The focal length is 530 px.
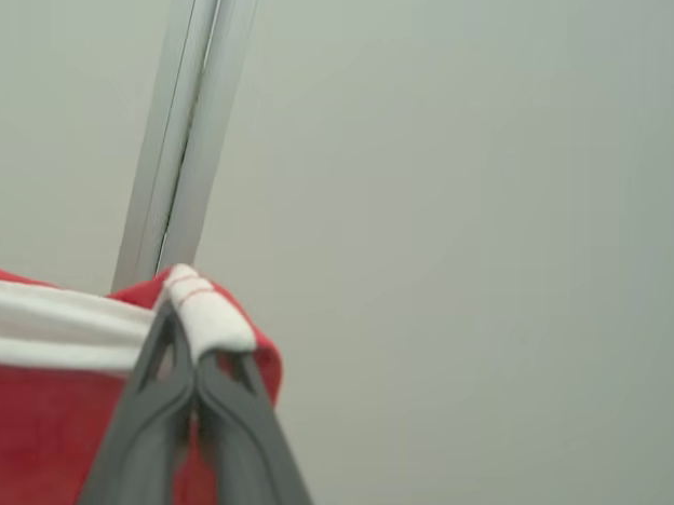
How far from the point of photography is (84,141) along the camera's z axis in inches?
17.94

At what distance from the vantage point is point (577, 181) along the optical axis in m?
0.502

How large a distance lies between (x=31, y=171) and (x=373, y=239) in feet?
1.044

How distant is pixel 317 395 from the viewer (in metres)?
0.485

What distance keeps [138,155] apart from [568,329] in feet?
1.321

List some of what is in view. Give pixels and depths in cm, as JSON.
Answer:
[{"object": "grey upright post", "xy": [189, 95], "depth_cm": 47.0}]

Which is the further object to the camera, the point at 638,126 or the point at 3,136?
the point at 638,126

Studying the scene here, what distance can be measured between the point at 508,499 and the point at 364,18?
43.7 cm

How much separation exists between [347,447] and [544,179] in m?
0.284

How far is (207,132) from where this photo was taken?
18.60 inches

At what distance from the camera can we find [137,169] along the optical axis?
465mm

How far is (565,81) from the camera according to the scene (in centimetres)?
49.9

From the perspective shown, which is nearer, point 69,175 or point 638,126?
point 69,175

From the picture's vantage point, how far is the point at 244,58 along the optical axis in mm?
474

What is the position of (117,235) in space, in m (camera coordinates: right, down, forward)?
(-0.200, -0.018, 0.464)

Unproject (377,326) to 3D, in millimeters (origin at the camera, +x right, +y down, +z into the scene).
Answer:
(34, 65, 489)

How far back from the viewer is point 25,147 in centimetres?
44.7
